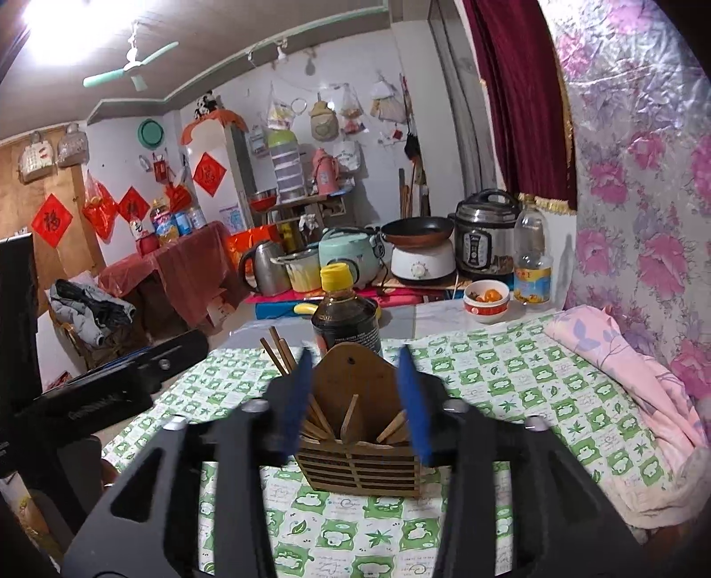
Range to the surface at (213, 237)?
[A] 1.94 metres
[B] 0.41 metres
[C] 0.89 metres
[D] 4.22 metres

A

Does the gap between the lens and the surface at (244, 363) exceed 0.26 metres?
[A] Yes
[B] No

A

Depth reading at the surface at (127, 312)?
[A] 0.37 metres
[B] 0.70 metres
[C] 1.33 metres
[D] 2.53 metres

C

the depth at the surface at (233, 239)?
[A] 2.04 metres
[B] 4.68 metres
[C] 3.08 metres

A

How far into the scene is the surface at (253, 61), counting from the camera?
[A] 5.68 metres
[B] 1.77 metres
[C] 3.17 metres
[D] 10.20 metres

B

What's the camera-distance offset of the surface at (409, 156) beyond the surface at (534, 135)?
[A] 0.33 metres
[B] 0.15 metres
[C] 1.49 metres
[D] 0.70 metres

C

